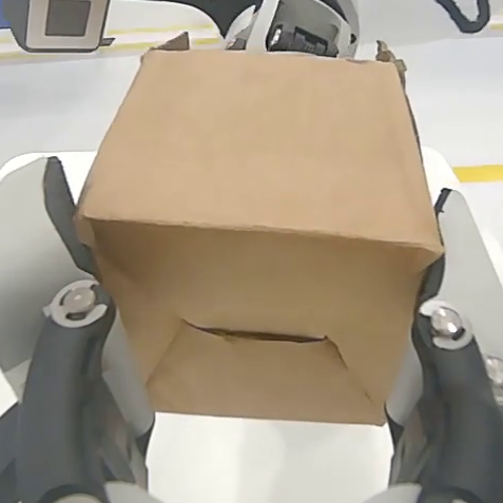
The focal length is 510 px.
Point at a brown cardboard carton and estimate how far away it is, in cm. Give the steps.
Location: (257, 223)
Edge pixels: (77, 224), (441, 245)
Size in pixels = √((441 − 77)² + (245 − 224)²) = 365 px
True size ≈ 7.4 cm
Distance = focal length × true size ÷ size in pixels = 510 × 7.4 ÷ 365 = 10.3 cm
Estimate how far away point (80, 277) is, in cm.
9.1
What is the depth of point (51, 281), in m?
0.089
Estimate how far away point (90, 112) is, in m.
2.260
